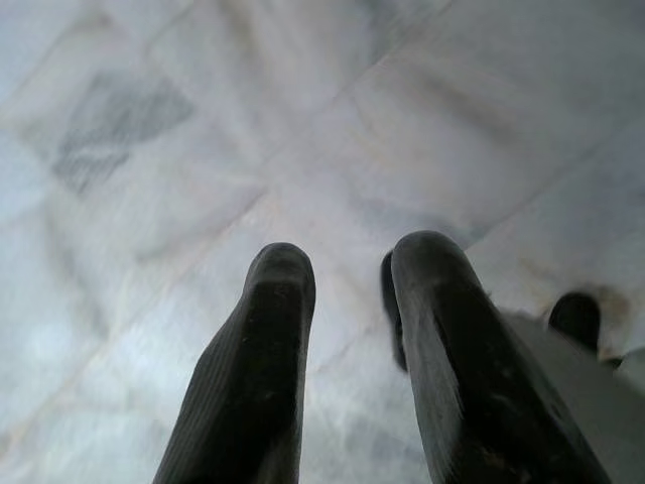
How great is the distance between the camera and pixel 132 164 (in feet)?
2.197

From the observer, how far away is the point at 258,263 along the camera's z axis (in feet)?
0.380

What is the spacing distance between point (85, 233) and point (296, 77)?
433 millimetres

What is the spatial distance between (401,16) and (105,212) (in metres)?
0.576

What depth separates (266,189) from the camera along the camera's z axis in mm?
654

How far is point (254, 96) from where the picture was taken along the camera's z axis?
65.9 centimetres

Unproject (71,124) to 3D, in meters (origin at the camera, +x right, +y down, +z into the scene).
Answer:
(-0.429, -0.194, 0.679)

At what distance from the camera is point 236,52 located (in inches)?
26.05

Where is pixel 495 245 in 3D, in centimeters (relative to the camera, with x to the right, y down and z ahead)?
(26.1, 0.7, 63.8)

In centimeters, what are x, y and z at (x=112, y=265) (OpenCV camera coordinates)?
(-35.5, 4.1, 67.1)

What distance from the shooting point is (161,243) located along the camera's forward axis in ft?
2.180

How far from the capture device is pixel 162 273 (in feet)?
2.179

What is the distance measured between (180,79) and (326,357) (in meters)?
0.507

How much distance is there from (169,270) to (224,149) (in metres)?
0.215

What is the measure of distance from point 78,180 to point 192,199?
201mm

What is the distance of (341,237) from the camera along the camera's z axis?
25.46 inches

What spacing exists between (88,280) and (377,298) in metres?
0.476

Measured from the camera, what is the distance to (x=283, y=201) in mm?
652
